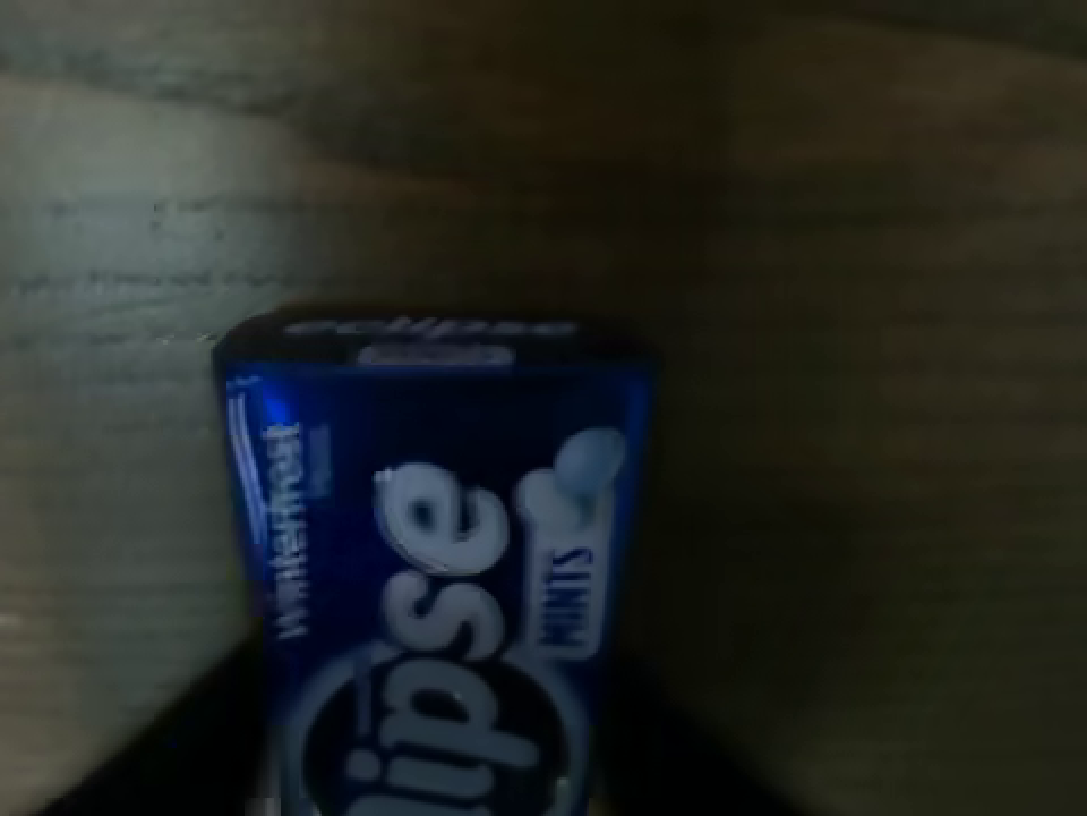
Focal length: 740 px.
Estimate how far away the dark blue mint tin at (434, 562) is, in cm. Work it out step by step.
Actual size ≈ 3.5 cm
Opposite edges: (247, 562), (619, 562)
Apparent size = 619 - 247 = 372 px
Depth = focal length * actual size / apparent size = 740 * 3.5 / 372 = 7.0 cm
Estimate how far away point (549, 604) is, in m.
0.070
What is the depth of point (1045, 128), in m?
0.078
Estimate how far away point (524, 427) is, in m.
0.066
